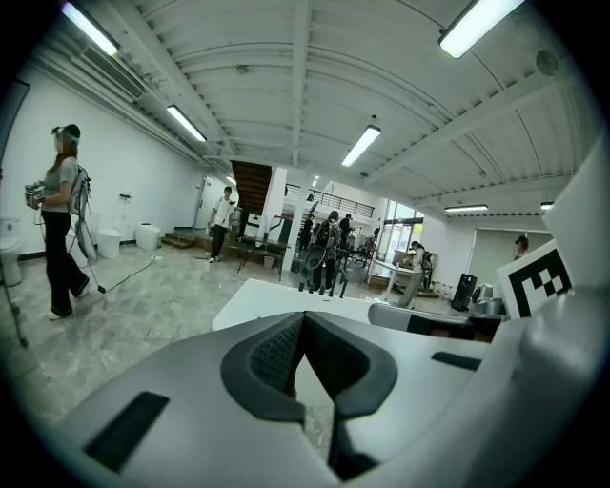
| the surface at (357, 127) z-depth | 199.0cm |
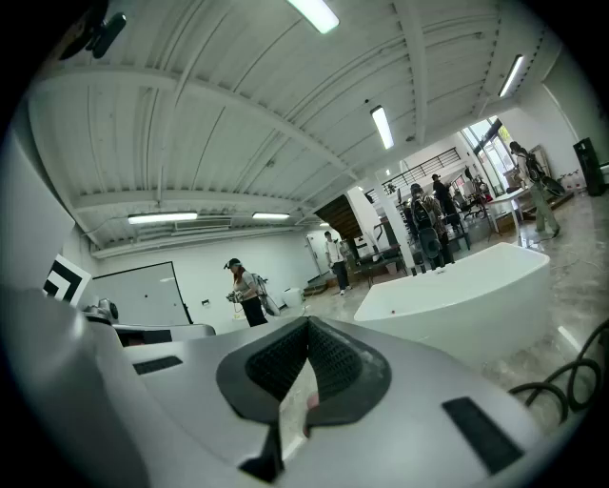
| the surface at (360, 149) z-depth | 287.8cm |
